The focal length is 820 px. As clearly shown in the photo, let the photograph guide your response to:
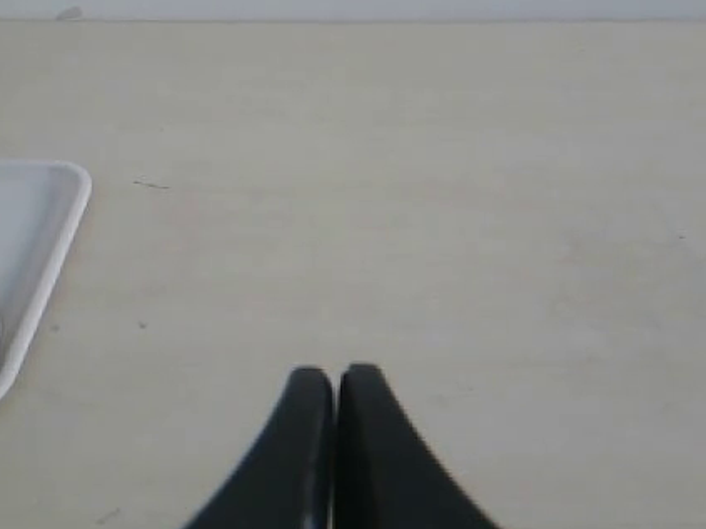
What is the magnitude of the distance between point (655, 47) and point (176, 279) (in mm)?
411

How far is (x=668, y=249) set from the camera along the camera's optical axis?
424 millimetres

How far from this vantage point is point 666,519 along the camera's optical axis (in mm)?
304

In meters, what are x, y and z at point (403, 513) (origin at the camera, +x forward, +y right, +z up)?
(0.081, 0.005, -0.024)

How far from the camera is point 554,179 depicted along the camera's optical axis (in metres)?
0.474

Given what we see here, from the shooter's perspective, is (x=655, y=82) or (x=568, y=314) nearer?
(x=568, y=314)

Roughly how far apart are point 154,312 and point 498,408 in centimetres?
16.4

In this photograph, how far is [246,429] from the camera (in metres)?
0.336

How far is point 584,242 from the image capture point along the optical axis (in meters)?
0.429

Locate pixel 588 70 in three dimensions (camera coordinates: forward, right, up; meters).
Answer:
(0.582, 0.168, 0.138)

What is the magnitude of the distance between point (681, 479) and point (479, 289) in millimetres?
123

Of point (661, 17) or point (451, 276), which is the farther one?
point (661, 17)

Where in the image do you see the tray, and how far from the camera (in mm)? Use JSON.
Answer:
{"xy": [45, 274], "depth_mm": 401}

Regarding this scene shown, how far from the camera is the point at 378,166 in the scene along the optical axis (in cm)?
48.7

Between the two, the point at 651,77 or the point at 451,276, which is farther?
the point at 651,77

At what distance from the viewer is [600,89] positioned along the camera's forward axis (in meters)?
0.560

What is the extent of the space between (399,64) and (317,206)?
0.188 meters

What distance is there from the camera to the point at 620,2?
636 mm
